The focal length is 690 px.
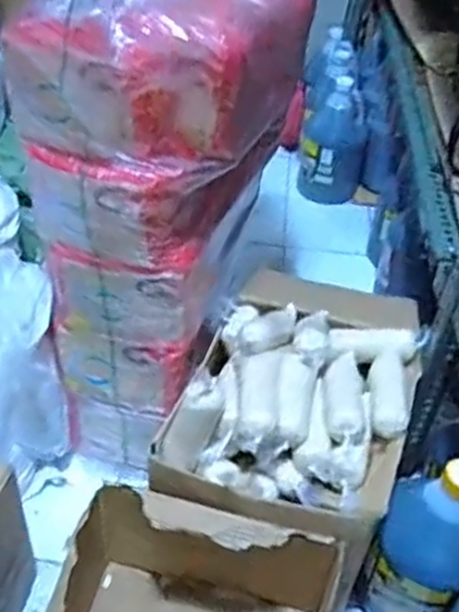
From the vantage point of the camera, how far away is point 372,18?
1851 millimetres

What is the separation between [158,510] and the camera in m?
0.813

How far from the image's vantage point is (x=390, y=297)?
1347 mm

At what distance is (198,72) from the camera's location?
74.5cm

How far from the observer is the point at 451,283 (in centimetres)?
90.2

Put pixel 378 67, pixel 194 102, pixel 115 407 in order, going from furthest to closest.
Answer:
pixel 378 67 > pixel 115 407 > pixel 194 102

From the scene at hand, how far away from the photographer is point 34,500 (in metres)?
1.035

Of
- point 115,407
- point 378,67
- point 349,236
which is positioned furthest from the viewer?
point 378,67

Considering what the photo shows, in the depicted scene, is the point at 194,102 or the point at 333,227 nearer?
the point at 194,102

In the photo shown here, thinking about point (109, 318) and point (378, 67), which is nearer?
point (109, 318)

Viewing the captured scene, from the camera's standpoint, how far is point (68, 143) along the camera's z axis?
2.633ft

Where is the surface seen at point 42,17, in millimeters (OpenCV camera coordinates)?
(-197, -305, 716)

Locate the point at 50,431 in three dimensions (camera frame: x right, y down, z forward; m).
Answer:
(-0.269, 0.188, 1.030)

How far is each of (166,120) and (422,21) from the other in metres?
1.123

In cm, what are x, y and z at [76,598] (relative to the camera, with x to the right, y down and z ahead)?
(-20.3, 38.7, 91.3)

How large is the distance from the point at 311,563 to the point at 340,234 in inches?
31.07

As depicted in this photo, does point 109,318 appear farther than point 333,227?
No

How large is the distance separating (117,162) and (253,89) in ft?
0.670

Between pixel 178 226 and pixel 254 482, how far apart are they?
0.324 metres

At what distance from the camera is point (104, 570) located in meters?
0.941

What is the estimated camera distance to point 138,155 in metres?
0.783

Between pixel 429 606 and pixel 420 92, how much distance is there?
3.000 ft

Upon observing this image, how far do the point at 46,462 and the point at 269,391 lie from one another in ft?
1.322
